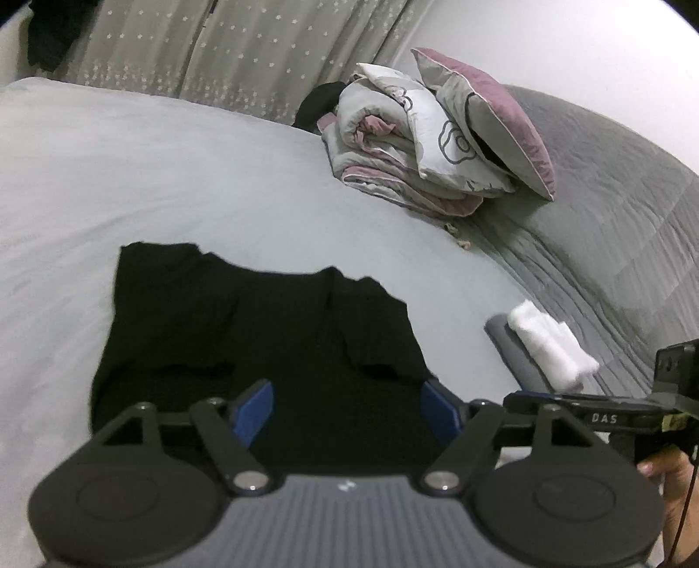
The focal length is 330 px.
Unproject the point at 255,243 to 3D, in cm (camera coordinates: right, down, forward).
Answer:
(-12.3, -8.7, 42.8)

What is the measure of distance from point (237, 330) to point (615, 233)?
0.87m

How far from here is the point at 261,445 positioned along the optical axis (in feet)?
0.73

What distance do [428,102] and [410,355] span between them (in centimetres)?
80.9

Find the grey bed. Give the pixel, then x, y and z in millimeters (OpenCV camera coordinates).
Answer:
(130,174), at (-355, -219, 424)

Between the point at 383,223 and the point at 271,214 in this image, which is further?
the point at 383,223

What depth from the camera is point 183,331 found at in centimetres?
25.7

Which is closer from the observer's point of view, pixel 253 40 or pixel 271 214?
pixel 271 214

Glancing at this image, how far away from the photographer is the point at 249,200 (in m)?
0.52

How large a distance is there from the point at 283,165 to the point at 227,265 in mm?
495

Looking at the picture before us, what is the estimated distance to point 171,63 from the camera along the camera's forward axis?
55.79 inches

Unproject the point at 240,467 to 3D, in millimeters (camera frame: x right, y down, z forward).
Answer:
(-23, 35, 64)

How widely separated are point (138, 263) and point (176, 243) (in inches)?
3.03

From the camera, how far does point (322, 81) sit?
1829 millimetres

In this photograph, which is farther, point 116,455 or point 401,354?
point 401,354

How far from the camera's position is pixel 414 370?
1.164 ft

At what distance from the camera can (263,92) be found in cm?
178.9

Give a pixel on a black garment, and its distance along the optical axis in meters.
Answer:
[245, 332], 0.299 meters

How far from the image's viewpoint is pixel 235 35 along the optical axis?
1439 millimetres
